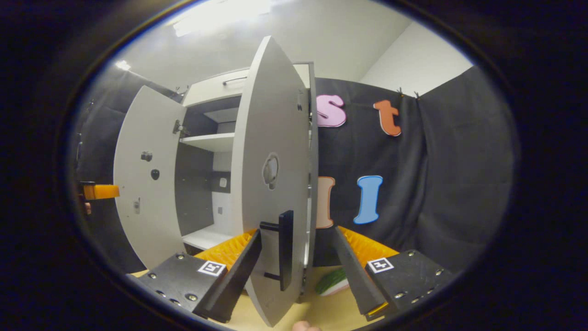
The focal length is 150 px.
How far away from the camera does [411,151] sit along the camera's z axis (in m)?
0.682

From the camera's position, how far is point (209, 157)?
0.636m

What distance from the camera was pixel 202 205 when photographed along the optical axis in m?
0.574

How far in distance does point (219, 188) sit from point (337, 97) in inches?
34.17

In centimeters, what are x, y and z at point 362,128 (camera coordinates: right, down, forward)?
(36.9, -25.1, 71.7)

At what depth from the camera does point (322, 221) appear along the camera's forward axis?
26.97 inches

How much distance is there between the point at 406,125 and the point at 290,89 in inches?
33.49

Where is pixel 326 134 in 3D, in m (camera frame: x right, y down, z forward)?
(0.165, -0.201, 0.721)

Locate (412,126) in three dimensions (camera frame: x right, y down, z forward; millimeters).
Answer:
(770, -313, 697)

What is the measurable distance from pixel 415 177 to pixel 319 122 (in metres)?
0.674

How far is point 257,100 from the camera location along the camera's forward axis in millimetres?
159

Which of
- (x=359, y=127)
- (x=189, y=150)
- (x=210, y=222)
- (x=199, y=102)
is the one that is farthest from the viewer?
(x=359, y=127)

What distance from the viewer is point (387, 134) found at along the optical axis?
70.6 cm

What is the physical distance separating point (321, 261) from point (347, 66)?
9.437ft

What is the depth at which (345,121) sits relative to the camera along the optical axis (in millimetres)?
723

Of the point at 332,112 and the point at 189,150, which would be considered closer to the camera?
the point at 189,150

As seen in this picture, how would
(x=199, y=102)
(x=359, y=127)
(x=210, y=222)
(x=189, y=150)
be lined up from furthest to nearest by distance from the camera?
1. (x=359, y=127)
2. (x=210, y=222)
3. (x=189, y=150)
4. (x=199, y=102)

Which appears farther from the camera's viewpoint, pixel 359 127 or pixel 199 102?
pixel 359 127

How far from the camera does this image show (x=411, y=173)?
669 mm

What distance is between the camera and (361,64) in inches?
65.57

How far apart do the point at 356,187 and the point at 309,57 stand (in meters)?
2.209

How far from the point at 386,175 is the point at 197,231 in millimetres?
991
